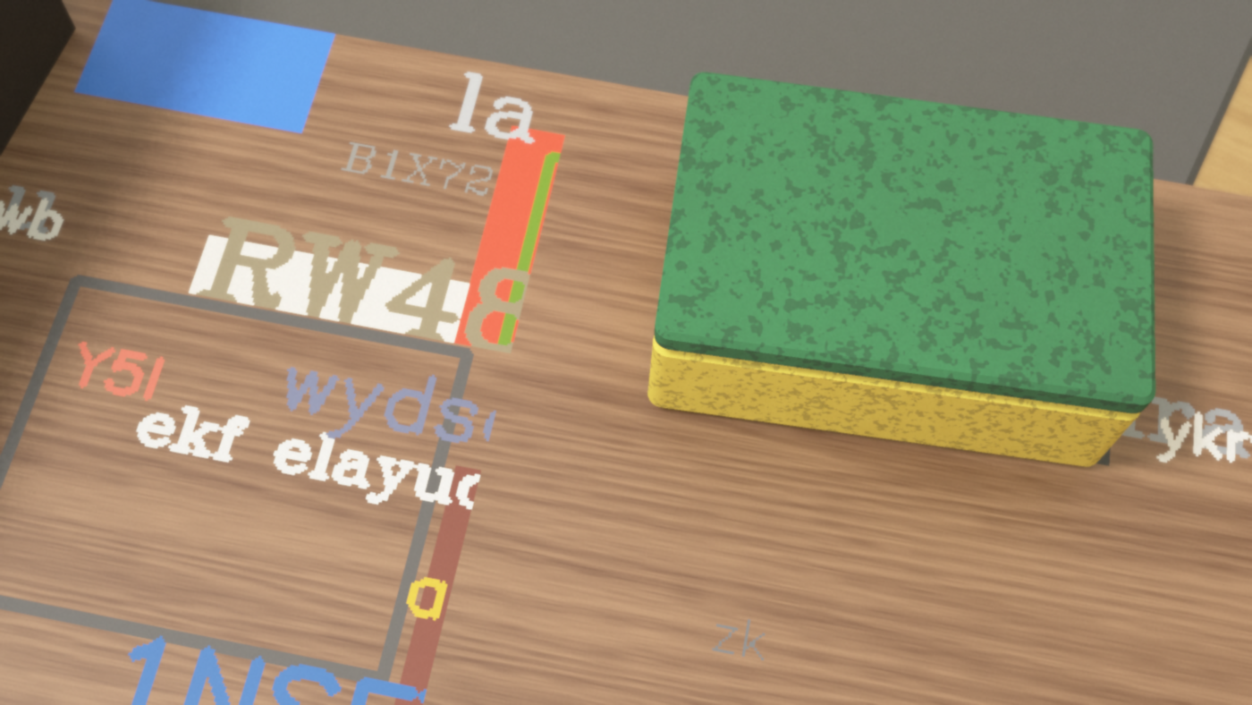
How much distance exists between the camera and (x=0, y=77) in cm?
29.2

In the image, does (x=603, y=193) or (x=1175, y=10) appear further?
(x=1175, y=10)

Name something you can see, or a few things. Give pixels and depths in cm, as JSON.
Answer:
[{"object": "sponge", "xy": [908, 270], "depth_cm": 25.7}]

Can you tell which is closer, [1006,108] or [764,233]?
[764,233]

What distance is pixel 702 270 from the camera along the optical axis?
0.840 feet

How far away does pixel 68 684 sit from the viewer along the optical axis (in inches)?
10.09

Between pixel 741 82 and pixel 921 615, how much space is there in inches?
4.00

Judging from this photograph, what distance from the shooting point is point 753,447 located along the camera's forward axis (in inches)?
10.94

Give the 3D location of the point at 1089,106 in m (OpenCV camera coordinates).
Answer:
(0.098, -0.052, 0.313)

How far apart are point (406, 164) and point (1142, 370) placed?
5.79 inches

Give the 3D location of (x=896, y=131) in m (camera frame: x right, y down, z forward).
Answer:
(0.049, -0.040, 0.269)

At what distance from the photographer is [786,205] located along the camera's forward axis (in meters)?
0.262

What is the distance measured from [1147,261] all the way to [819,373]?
0.061 m

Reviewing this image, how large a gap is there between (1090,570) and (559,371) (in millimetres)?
104

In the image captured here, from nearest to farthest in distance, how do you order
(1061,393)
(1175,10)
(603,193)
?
1. (1061,393)
2. (603,193)
3. (1175,10)

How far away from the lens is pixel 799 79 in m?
0.313

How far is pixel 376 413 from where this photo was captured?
279 mm

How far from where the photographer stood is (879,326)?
253mm
